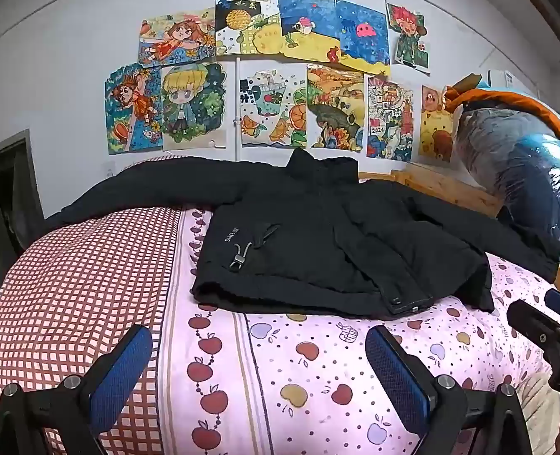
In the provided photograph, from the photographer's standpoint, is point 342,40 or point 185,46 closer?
point 185,46

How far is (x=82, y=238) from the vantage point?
27.3cm

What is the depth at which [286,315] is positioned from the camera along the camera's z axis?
0.723ft

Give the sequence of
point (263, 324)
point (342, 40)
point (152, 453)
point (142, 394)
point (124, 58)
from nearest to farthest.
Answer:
point (152, 453)
point (142, 394)
point (263, 324)
point (124, 58)
point (342, 40)

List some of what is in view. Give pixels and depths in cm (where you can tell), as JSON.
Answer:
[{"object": "red checked cover", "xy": [75, 297], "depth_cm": 18.4}, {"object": "large black padded jacket", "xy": [317, 239]}]

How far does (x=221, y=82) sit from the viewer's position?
84.2 cm

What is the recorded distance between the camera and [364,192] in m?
0.70

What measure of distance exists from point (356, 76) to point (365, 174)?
42.5cm

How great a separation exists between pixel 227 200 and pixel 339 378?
415mm

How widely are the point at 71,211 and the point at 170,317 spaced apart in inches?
12.68

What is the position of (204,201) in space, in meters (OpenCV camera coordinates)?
(-0.146, -0.053, 0.488)

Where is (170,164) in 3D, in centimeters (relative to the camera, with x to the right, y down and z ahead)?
(-23.5, -14.2, 51.3)

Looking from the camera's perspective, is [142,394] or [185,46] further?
[185,46]

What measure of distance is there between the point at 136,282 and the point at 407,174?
1111 millimetres

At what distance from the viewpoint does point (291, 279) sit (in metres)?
0.26

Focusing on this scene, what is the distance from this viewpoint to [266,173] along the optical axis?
2.285 feet

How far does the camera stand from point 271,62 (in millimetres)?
844

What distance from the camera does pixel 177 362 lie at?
15.1 centimetres
